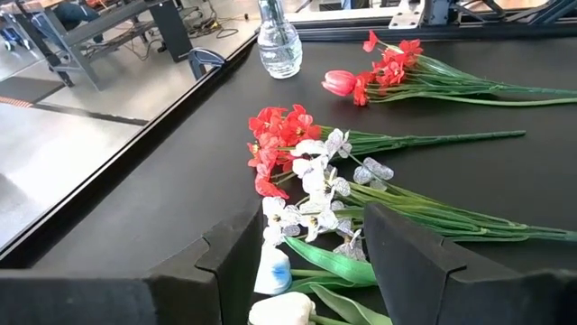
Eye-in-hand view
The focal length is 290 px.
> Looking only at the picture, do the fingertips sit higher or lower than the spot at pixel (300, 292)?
higher
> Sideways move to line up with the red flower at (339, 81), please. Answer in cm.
5.7 centimeters to the right
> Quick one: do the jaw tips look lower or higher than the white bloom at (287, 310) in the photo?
higher
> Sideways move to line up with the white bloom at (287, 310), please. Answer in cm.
1.3 centimeters to the left
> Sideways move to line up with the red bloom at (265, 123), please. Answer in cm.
4.3 centimeters to the left
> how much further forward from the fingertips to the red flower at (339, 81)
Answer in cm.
about 32.6 centimeters
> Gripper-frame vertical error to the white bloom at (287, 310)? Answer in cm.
10.1 centimeters down
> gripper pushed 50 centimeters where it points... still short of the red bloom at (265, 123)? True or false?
false
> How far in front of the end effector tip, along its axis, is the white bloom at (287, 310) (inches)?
about 2.0 inches
